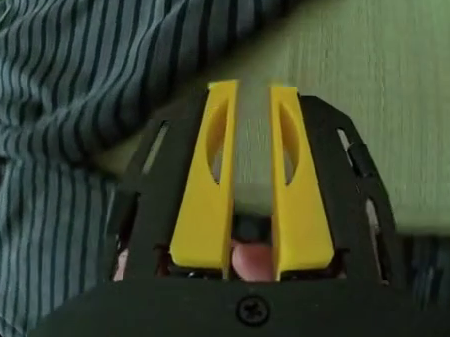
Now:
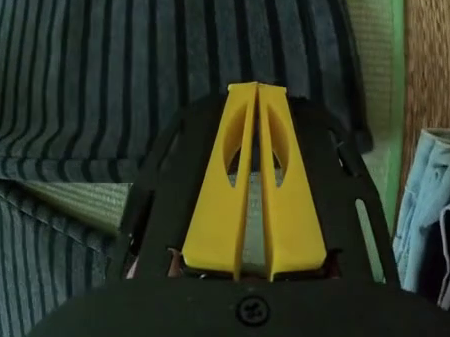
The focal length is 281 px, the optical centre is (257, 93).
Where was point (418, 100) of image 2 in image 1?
out of view
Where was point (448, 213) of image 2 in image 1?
out of view
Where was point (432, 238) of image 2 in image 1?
out of view
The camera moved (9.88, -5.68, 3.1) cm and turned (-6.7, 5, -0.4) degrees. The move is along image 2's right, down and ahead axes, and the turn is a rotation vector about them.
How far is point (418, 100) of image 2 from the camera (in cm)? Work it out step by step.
Same point in image 1: out of view, so can't triangulate
Depth ≈ 23.2 cm
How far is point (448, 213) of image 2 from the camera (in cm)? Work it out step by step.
Same point in image 1: out of view, so can't triangulate
Depth ≈ 15.3 cm
